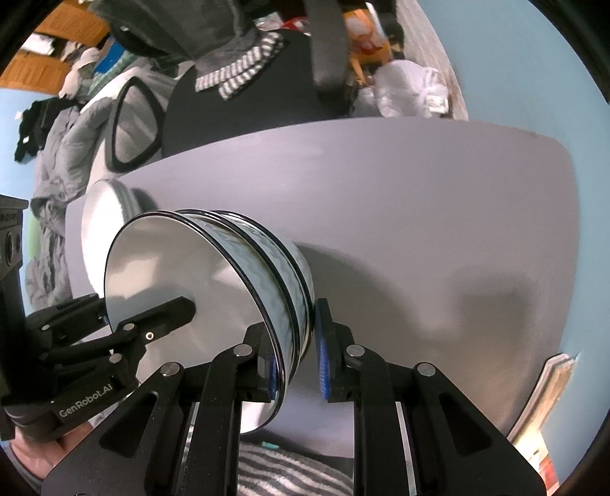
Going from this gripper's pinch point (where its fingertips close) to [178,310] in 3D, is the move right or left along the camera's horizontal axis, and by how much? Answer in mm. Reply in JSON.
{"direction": "left", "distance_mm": 66}

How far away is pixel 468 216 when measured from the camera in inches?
6.05

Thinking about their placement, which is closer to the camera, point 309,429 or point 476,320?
point 476,320

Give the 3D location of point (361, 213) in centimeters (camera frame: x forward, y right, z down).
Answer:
(18.2, 5.3, -2.6)

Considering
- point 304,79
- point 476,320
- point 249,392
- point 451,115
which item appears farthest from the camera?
point 451,115

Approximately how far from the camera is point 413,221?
170 mm

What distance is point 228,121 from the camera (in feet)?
1.510

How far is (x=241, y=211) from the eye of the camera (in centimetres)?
21.6

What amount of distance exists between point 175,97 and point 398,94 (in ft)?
1.961

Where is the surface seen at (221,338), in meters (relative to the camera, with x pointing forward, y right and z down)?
(0.135, -0.047, 0.058)

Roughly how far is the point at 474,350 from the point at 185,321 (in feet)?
0.791

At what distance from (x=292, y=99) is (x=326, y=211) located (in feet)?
1.135

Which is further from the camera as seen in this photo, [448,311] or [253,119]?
[253,119]

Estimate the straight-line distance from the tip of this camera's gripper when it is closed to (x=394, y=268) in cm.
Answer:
9.4

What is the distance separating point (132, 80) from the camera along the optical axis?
39.0 centimetres

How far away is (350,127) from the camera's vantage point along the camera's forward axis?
17.7 centimetres

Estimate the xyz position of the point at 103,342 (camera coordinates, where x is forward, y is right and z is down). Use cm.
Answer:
(7.4, -8.9, 4.4)

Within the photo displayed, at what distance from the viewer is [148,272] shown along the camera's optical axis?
11.6 centimetres

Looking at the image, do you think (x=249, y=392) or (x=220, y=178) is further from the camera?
(x=220, y=178)

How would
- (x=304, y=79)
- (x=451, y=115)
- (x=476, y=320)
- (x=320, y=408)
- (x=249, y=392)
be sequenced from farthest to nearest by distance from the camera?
(x=451, y=115), (x=304, y=79), (x=320, y=408), (x=476, y=320), (x=249, y=392)

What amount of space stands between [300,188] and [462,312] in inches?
7.13

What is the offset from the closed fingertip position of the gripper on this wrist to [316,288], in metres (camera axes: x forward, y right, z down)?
(0.070, 0.016, 0.000)

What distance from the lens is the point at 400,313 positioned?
0.589 ft

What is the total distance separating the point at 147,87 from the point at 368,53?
645mm

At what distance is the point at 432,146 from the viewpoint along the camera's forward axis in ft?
0.518

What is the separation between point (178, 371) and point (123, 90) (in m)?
0.685

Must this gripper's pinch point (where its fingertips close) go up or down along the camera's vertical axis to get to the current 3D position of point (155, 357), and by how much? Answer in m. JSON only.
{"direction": "down", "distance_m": 0.036}
